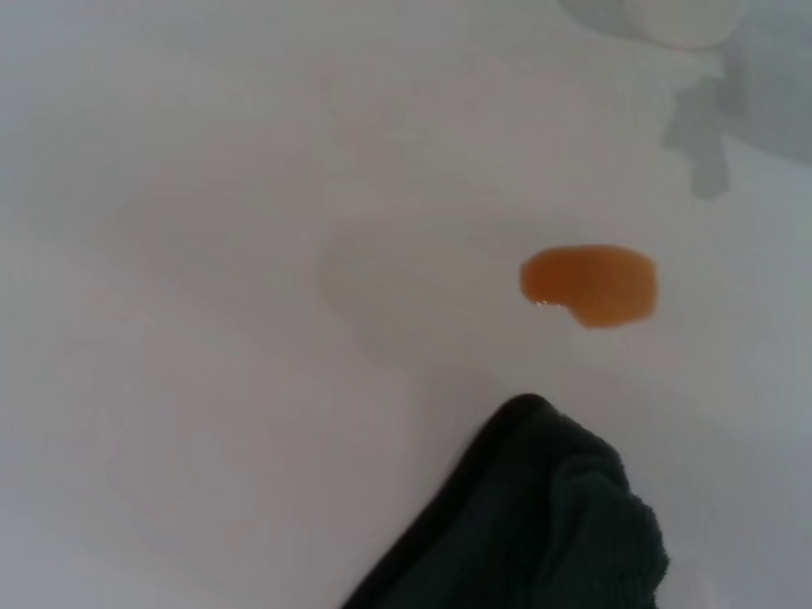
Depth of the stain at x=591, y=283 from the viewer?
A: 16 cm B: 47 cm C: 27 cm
C
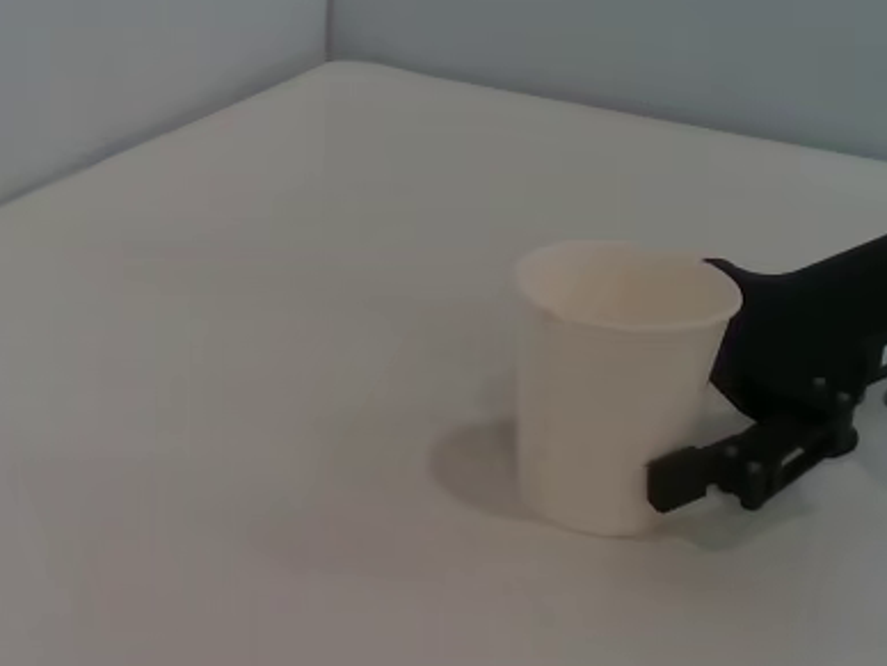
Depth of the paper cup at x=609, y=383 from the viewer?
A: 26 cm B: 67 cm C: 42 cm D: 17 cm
C
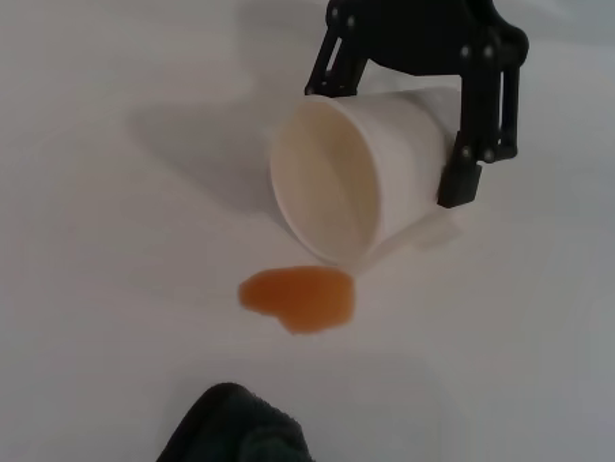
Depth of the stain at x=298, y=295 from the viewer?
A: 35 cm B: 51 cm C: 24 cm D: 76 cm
A
